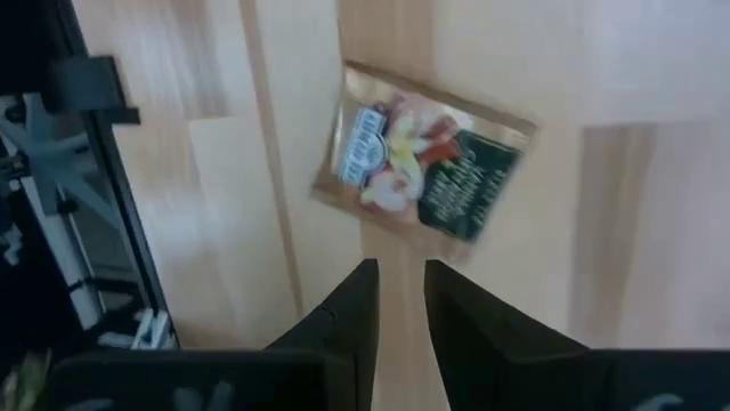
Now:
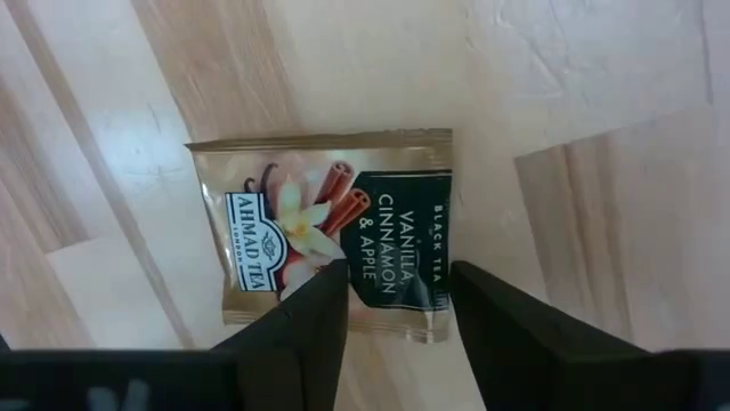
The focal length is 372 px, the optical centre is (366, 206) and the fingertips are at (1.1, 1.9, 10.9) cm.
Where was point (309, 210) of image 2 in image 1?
[414, 140]
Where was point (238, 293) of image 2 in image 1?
[333, 179]
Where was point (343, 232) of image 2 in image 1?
[431, 165]
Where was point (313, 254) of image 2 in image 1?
[401, 171]
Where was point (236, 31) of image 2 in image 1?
out of view
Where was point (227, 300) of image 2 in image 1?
[318, 179]
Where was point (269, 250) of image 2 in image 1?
[372, 157]
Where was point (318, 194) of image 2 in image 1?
[425, 132]
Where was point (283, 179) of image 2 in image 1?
[405, 112]
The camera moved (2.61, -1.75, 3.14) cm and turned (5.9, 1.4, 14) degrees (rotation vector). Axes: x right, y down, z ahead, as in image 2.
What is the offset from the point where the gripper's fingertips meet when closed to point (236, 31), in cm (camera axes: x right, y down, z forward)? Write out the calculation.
Match in image 1: out of view, so can't triangulate
Depth by eye ≈ 9.2 cm
Right of the camera = (x - centre x) · depth / focal length = (236 - 366) · 9.2 / 372 = -3.2 cm
Down from the camera = (y - centre y) · depth / focal length = (31 - 206) · 9.2 / 372 = -4.3 cm
From the fingertips = (right, down, depth) - fingertips = (-3.2, -4.3, 9.2) - (1.1, 1.9, 10.9) = (-4.3, -6.2, -1.7) cm
If I closed now, would that point be between the fingertips? no
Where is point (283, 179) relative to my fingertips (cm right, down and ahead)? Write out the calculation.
Match in image 1: (405, 112)
Lens distortion: small
With the camera's turn undone = (405, 112) rotated by (-5.9, -1.4, -14) degrees = (376, 146)
Parallax in x = 376 - 283 = 93 px
Pixels from centre = 376 - 366 = 10 px
Depth = (focal length · move right - pixels from centre · move ahead) / parallax = (372 · 2.61 - 10 · 3.14) / 93 = (970.92 - 31.4) / 93 = 939.52 / 93 = 10.1 cm
Right of the camera = (x - centre x) · depth / focal length = (283 - 366) · 10.1 / 372 = -2.3 cm
Down from the camera = (y - centre y) · depth / focal length = (179 - 206) · 10.1 / 372 = -0.7 cm
From the fingertips = (right, down, depth) - fingertips = (-2.3, -0.7, 10.1) - (1.1, 1.9, 10.9) = (-3.4, -2.6, -0.8) cm
If I closed now, would that point be between the fingertips? no
